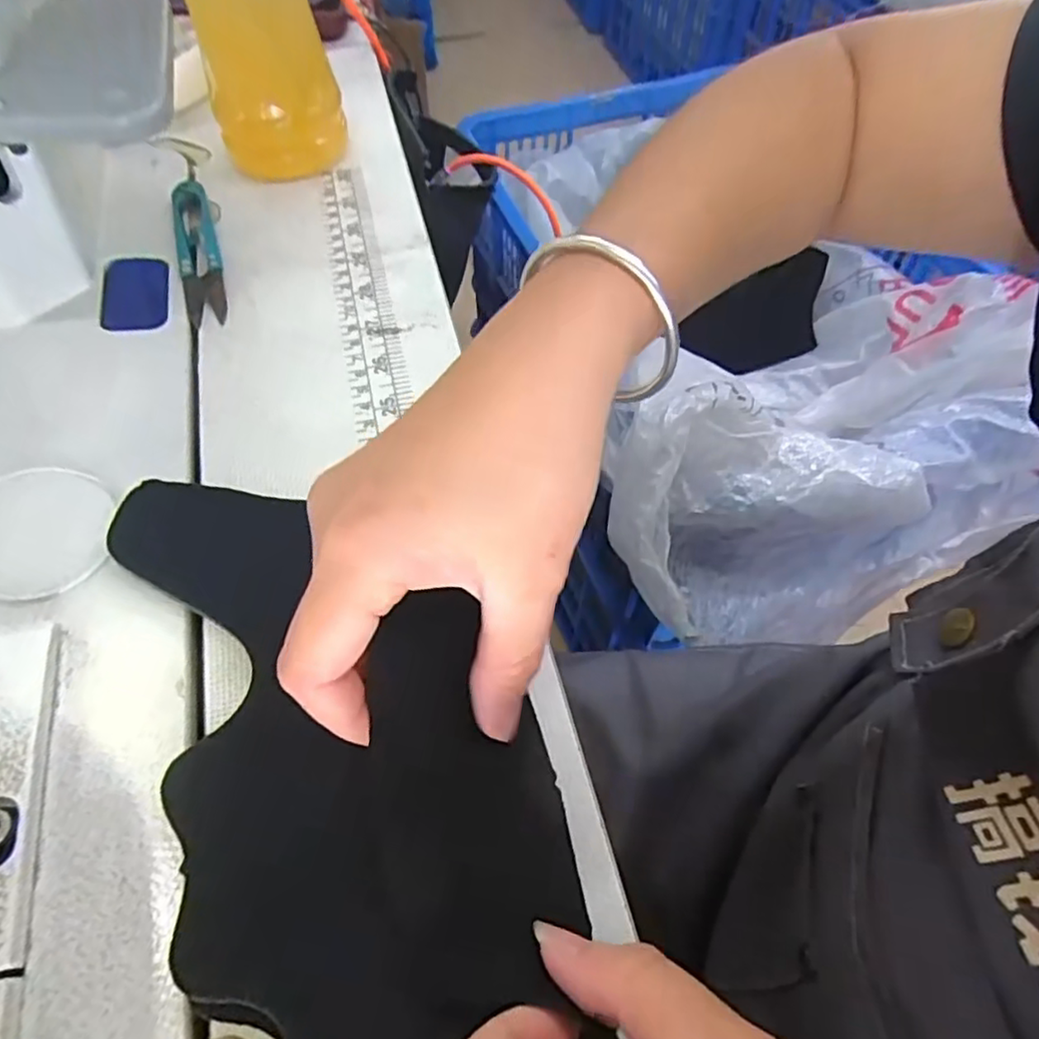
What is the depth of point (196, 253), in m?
0.322
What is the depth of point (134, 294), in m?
0.306
